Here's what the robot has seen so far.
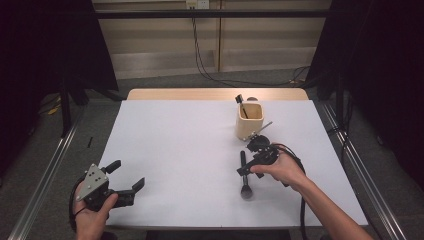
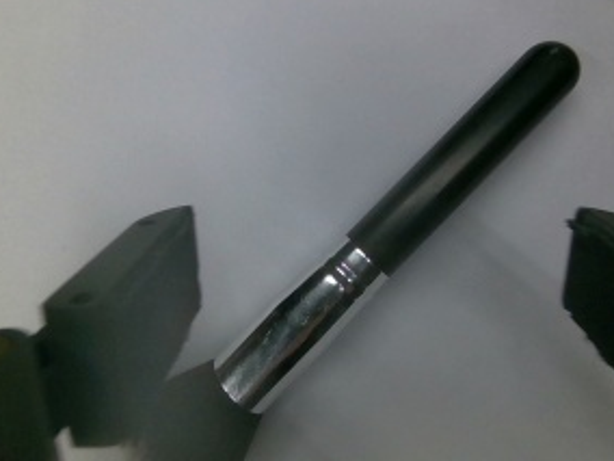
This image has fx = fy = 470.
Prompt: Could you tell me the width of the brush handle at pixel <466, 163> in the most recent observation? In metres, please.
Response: 0.016 meters

